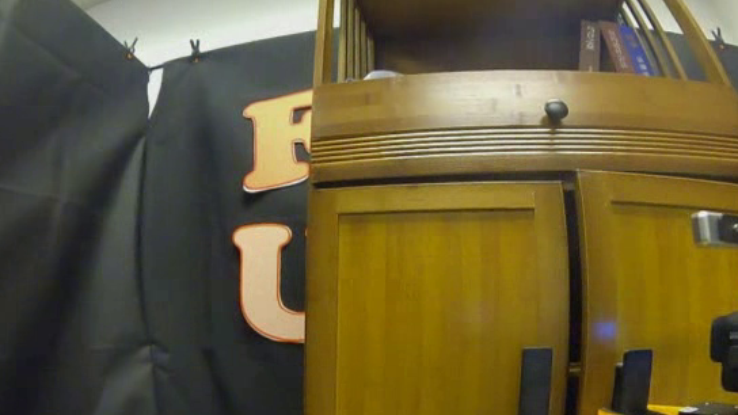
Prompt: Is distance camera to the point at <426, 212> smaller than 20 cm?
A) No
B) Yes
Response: A)

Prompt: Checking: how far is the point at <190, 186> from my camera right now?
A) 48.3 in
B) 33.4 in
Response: A)

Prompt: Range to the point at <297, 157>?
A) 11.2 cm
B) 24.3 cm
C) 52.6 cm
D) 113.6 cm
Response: D)

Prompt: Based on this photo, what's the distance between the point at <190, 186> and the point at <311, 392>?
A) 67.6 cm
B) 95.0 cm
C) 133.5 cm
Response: B)

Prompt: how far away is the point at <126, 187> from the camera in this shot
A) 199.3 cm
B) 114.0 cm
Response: B)

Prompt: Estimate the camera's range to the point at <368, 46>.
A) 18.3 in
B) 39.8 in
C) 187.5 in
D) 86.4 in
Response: B)

